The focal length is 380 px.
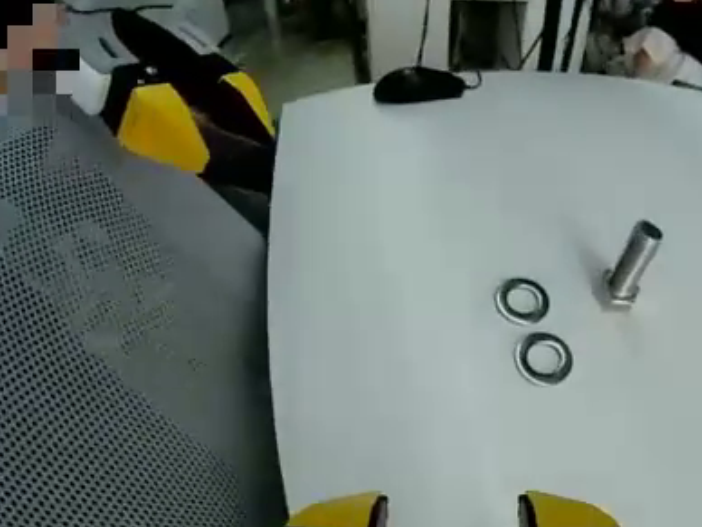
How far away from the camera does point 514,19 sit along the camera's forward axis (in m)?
1.82

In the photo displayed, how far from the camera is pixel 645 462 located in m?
0.15

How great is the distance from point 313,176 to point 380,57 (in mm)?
1977

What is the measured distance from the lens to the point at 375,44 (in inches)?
76.03

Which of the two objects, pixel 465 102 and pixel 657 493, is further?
pixel 465 102

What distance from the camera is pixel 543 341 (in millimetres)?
212

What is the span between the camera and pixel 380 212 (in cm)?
31.7

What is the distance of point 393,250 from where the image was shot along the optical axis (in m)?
0.29

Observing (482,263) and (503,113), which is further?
(503,113)

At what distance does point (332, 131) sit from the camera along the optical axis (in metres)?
0.43

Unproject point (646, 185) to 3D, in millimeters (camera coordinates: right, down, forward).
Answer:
(288, -93, 298)

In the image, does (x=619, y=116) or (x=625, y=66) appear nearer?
(x=619, y=116)

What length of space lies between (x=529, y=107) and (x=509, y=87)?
65 millimetres

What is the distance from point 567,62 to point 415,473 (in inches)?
84.34

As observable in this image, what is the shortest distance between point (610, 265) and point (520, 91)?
316mm

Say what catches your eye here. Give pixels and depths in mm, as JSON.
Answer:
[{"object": "stud", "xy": [630, 263], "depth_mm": 189}]

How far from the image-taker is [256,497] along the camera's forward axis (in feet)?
0.63

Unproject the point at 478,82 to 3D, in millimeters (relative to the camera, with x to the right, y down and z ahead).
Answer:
(162, -262, 477)
